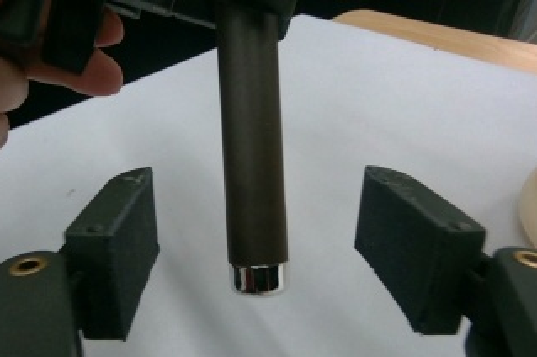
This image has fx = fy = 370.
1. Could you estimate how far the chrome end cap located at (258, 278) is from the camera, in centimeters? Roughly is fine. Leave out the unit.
11
